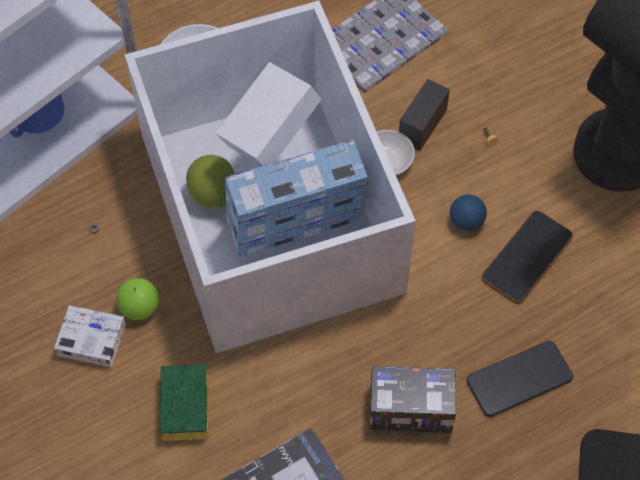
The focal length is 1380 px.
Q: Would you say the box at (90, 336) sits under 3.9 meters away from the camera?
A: yes
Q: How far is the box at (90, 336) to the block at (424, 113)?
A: Measured point to point, the box at (90, 336) and the block at (424, 113) are 0.62 meters apart.
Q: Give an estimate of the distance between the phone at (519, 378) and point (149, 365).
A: As the crow flies, the phone at (519, 378) to point (149, 365) is 0.54 meters.
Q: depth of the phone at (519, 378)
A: In camera coordinates, the phone at (519, 378) has a depth of 2.00 meters.
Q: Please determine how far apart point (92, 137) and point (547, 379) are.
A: The actual distance between point (92, 137) and point (547, 379) is close to 0.80 meters.
